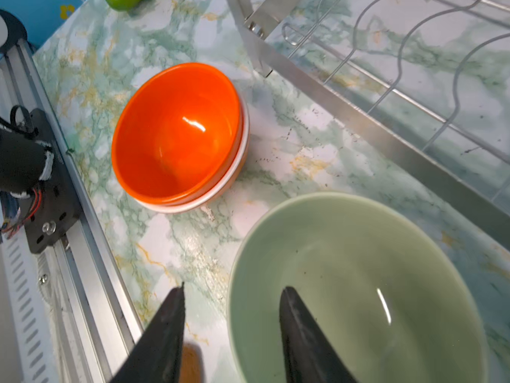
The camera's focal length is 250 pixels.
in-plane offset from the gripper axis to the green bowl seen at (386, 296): Right: 10 cm, down: 6 cm
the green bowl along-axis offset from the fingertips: 5 cm
